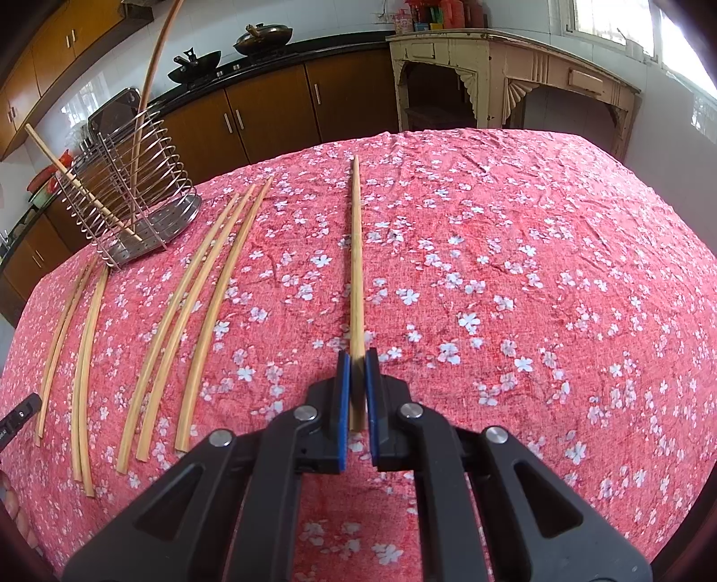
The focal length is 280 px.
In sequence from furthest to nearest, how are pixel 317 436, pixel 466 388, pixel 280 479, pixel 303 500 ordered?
1. pixel 466 388
2. pixel 303 500
3. pixel 317 436
4. pixel 280 479

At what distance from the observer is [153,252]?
0.225 m

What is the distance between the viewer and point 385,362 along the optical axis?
129 millimetres

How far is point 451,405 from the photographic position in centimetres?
11.1

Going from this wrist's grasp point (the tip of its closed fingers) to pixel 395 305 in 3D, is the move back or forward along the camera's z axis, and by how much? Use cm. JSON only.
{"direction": "forward", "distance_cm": 2.0}

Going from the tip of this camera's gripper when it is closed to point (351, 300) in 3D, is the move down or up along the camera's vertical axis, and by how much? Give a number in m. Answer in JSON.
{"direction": "up", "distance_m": 0.032}

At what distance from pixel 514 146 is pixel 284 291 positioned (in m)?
0.339

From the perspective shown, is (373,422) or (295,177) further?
(295,177)

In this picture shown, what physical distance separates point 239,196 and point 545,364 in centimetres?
29.7

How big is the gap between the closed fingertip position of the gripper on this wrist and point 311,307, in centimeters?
4.7

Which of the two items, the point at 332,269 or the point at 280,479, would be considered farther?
the point at 332,269

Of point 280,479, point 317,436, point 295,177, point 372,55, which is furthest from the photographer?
point 372,55

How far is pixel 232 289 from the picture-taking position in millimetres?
174

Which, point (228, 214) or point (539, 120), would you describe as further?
point (539, 120)

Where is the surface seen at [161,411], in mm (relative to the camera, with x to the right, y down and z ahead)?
(-116, 70, 120)

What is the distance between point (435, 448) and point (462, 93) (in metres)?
1.598

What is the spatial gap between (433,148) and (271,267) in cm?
23.2

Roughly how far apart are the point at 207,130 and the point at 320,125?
55.5 centimetres

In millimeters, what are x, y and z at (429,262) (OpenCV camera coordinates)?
(45, -18, 166)

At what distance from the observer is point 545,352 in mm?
117

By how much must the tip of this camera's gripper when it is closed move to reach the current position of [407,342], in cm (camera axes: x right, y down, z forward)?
(2.4, -1.1, 0.5)

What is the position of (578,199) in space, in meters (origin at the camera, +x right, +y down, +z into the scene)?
(0.225, -0.095, 0.202)

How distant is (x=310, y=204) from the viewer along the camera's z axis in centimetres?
22.6

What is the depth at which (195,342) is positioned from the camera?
0.149m

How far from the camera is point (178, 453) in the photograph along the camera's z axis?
10.4cm

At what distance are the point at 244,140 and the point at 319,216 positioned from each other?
1.226 metres

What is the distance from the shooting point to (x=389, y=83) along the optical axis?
1.037m
